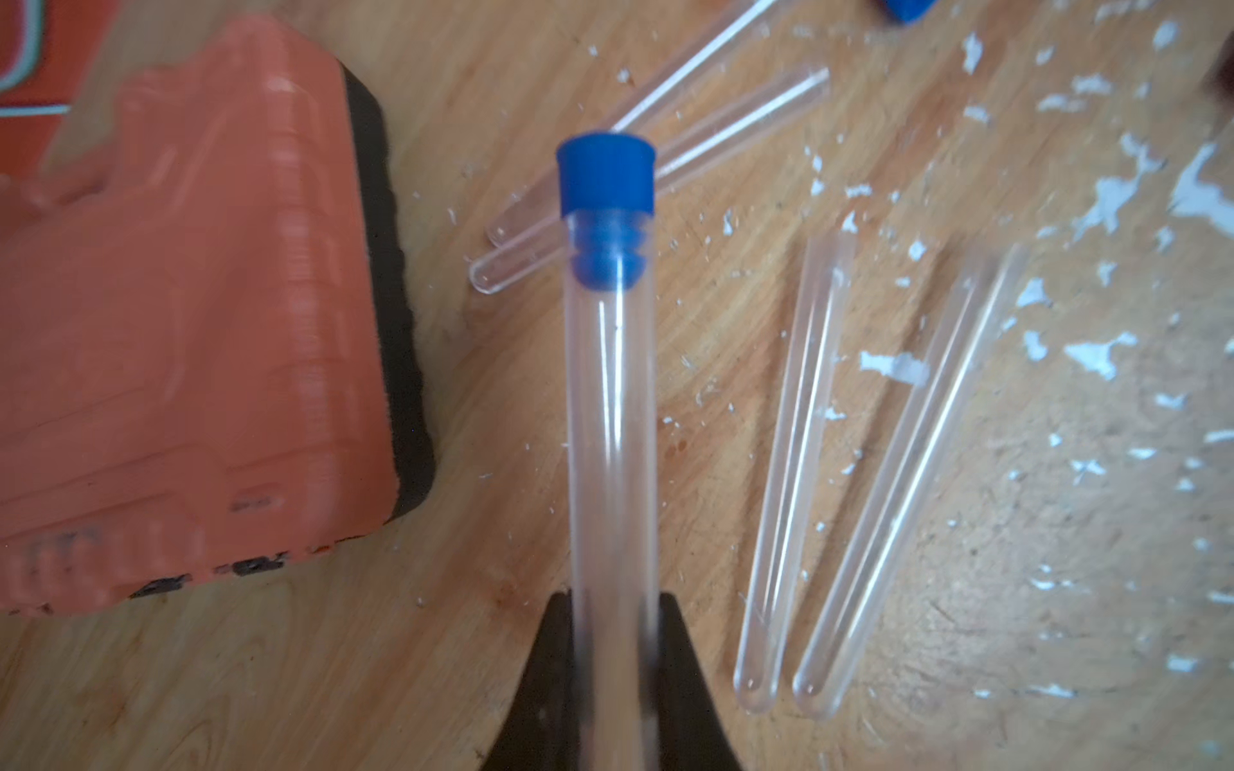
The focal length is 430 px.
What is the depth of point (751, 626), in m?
0.152
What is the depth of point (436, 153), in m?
0.203
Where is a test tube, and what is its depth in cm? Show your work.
Position in the image: (983, 290)
Edges: (807, 714), (997, 256)
Apparent size = sqrt((997 - 807)**2 + (714 - 256)**2) = 496 px
Actual size ~ 15.4 cm
Depth = focal length * actual size / apparent size = 430 * 15.4 / 496 = 13.4 cm
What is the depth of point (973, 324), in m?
0.140
